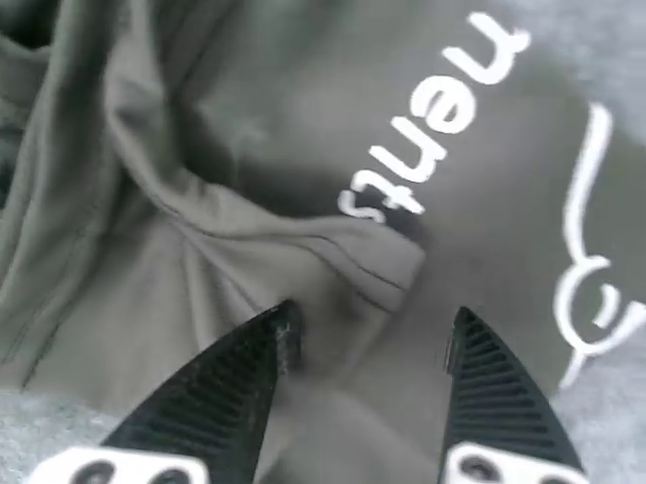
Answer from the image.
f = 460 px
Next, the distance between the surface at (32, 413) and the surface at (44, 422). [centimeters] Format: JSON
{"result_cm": 0.6}
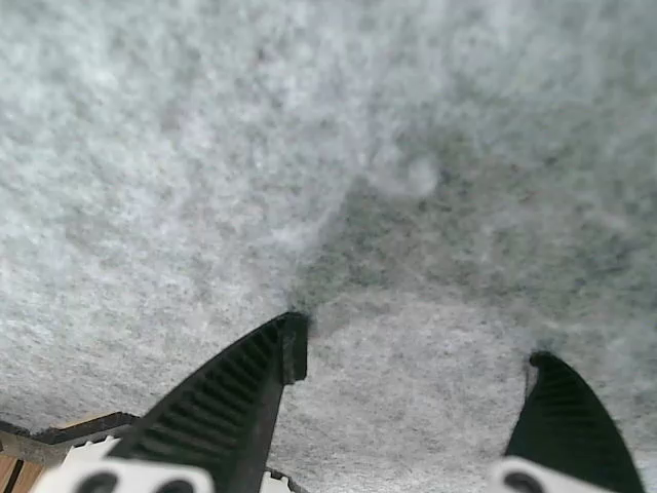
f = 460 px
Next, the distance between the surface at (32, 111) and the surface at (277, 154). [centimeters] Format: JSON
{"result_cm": 4.7}
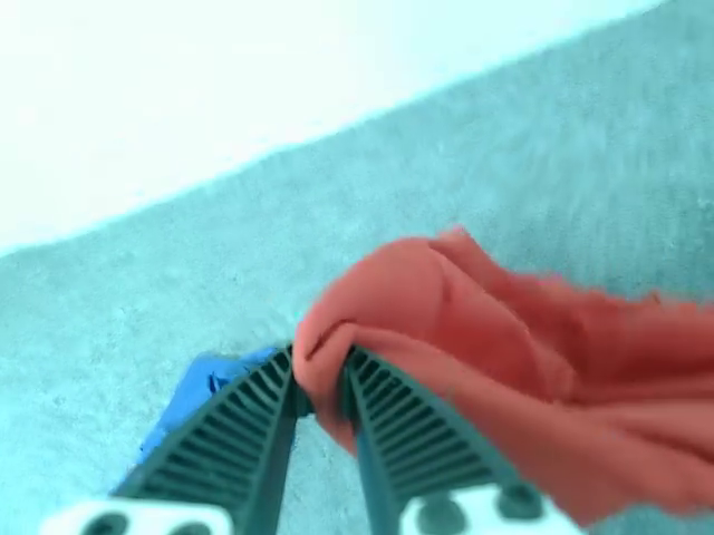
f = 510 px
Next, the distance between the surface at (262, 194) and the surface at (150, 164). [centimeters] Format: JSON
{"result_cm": 13.4}
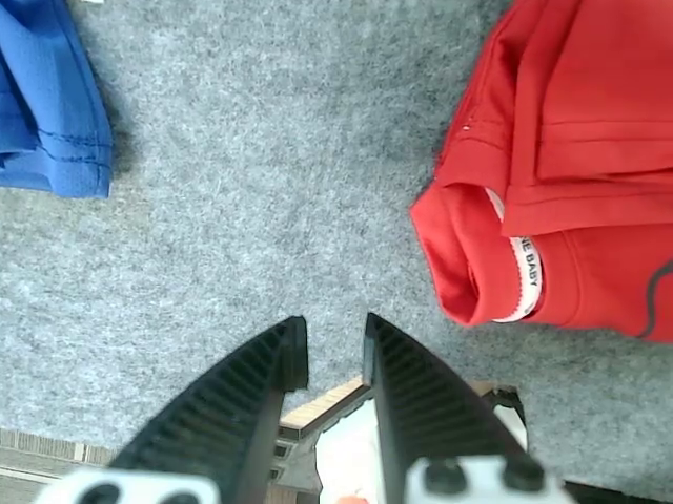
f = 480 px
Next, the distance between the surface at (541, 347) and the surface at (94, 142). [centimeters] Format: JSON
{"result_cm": 17.2}
